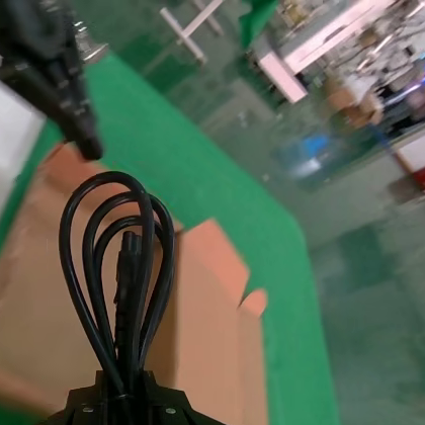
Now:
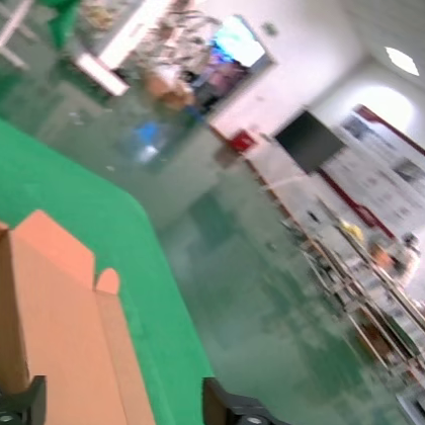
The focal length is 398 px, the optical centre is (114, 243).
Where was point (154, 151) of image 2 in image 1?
[316, 167]
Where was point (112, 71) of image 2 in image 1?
[295, 75]
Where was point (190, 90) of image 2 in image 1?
[381, 108]
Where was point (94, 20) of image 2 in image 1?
[288, 18]
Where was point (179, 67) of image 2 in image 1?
[375, 79]
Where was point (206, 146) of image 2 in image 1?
[383, 173]
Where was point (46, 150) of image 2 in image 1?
[221, 156]
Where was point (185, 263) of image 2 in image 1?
[322, 296]
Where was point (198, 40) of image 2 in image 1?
[408, 51]
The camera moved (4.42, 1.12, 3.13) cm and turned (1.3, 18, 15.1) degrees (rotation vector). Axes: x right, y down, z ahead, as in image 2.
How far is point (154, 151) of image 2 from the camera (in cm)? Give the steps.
Match in image 1: (316, 167)
Lens distortion: small
Corrected for the turn = (316, 167) rotated by (-1.3, -18, -15.1) degrees = (155, 153)
Disparity in y = 153 - 151 = 2 px, too small to triangulate
Depth: about 428.0 cm
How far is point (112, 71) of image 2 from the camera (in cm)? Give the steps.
Match in image 1: (295, 75)
Lens distortion: small
Corrected for the turn = (295, 75) rotated by (-1.3, -18, -15.1) degrees = (116, 74)
Disparity in x = 116 - 112 = 4 px, too small to triangulate
Depth: about 428.8 cm
